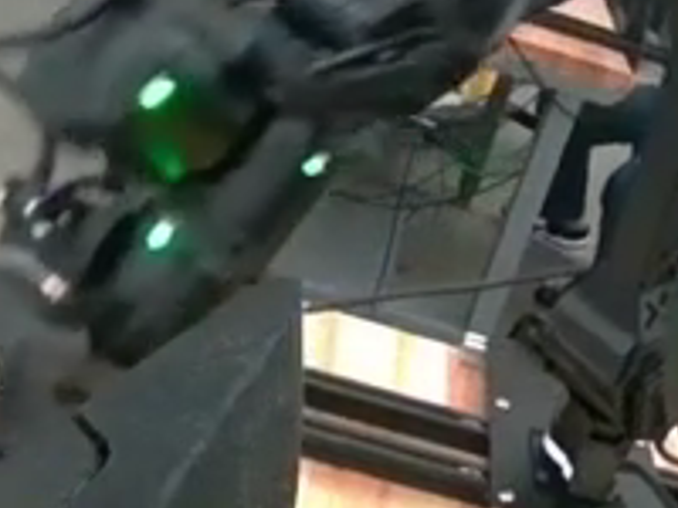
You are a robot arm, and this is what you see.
How far is point column 32, row 276 from point column 286, row 489 (centimetres)? 33
Please tell me the depth of point column 32, row 276 as seen from the camera. (Unit: centimetres) 41
Point column 567, row 72 or point column 496, row 143: which one is nearer the camera? point column 567, row 72
Which one is less deep in the scene, point column 330, row 45 or point column 439, row 245? point column 330, row 45
Which has the larger depth value, point column 286, row 489 or point column 62, row 82? point column 62, row 82
